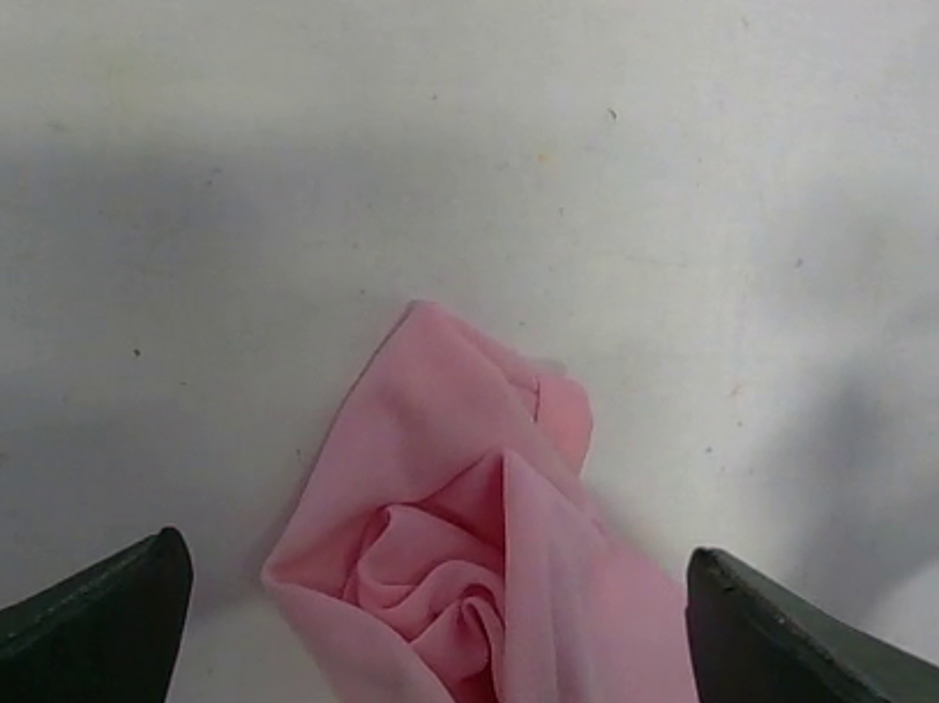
1. Does the hand's line of travel pass the thick pink roll at a distance of 2 inches or less? (yes/no)
yes
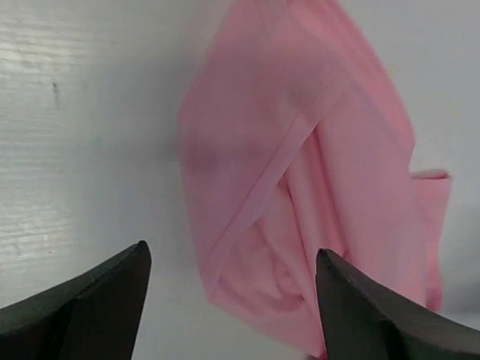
2. Does the hand's line of travel pass the pink cloth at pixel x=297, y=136 at a distance of 1 inch or less? (yes/no)
no
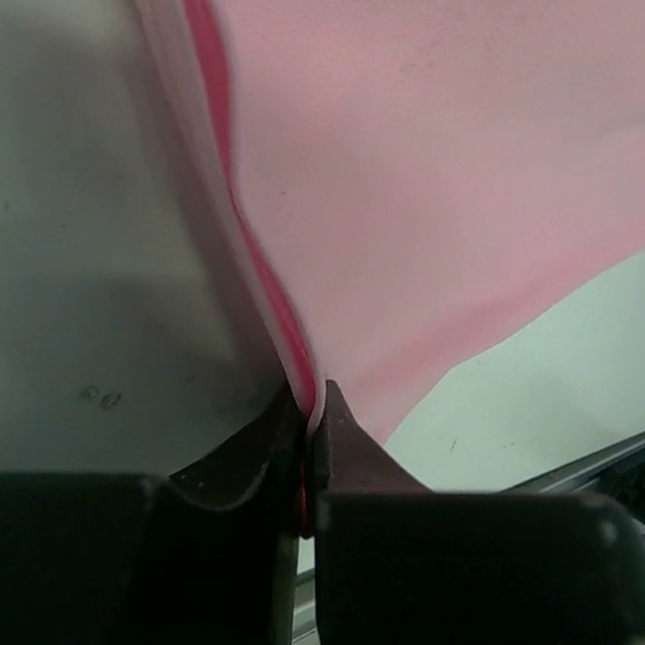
3. Does the hand's line of travel pass the pink cloth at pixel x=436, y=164 at a distance of 1.4 inches or less? (yes/no)
no
